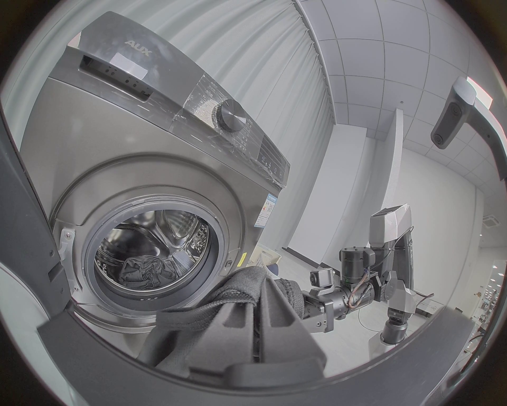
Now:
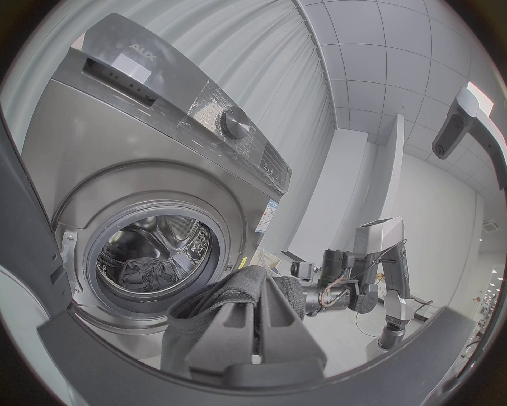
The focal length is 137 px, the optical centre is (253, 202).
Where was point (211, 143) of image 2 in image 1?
[208, 136]
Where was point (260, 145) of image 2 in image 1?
[257, 139]
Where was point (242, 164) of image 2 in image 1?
[239, 157]
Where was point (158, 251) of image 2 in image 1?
[157, 249]
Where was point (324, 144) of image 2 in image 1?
[323, 140]
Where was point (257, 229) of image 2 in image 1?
[256, 224]
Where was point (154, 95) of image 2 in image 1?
[150, 90]
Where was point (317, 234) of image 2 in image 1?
[317, 230]
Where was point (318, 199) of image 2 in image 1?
[317, 194]
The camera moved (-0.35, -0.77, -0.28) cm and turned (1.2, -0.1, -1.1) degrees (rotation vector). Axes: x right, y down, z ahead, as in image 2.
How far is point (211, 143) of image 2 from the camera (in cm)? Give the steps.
Same point in image 1: (208, 136)
Lens distortion: too large to triangulate
Depth by eye ~ 21.4 cm
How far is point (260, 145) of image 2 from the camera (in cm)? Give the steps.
Same point in image 1: (257, 139)
Lens distortion: small
Corrected for the turn = (257, 139) rotated by (-1.2, 0.1, 1.1) degrees = (258, 143)
Shift in x = 258 - 260 = -2 px, too small to triangulate
Depth by eye ~ 30.4 cm
